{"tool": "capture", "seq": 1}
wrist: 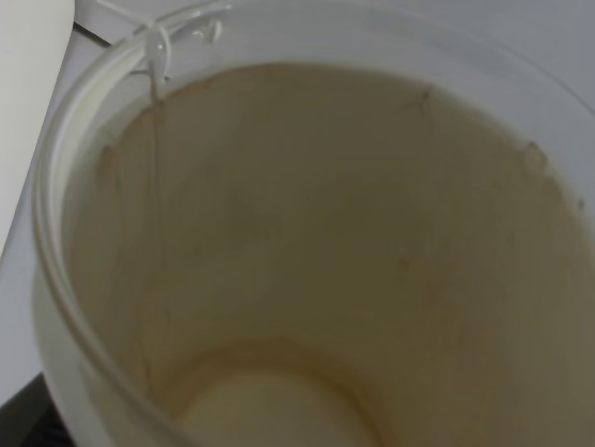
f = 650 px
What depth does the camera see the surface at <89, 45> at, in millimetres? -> roughly 364 mm
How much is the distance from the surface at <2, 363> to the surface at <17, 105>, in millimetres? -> roughly 181 mm
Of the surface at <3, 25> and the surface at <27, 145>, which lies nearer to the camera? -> the surface at <3, 25>
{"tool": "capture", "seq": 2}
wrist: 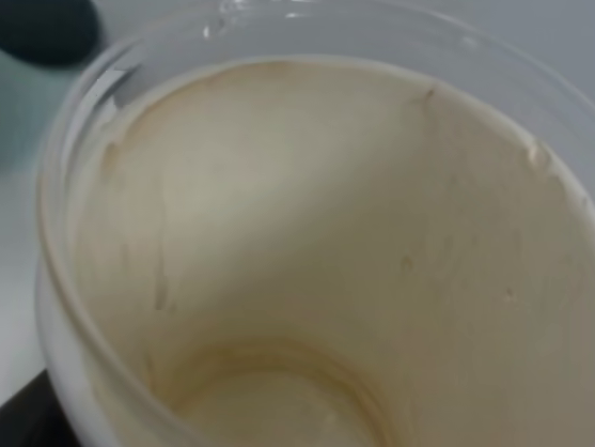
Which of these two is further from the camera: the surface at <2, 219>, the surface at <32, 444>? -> the surface at <2, 219>
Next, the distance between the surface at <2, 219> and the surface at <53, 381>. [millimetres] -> roughly 309 mm
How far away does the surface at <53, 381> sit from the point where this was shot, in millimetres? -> roughly 96 mm
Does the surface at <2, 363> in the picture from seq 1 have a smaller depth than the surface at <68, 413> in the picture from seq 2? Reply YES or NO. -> NO
